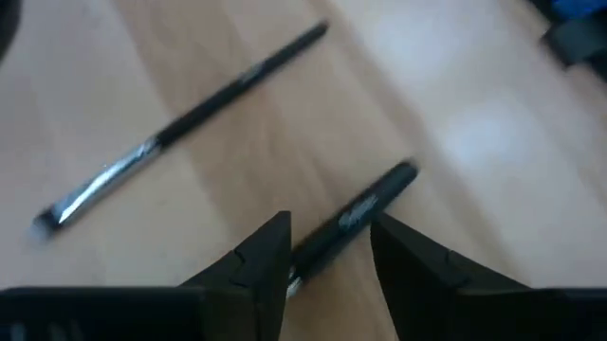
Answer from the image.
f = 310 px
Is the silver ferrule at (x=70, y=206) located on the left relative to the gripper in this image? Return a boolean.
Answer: True
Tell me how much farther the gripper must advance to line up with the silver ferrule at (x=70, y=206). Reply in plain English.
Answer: Roughly 0.006 meters ahead of the tips.
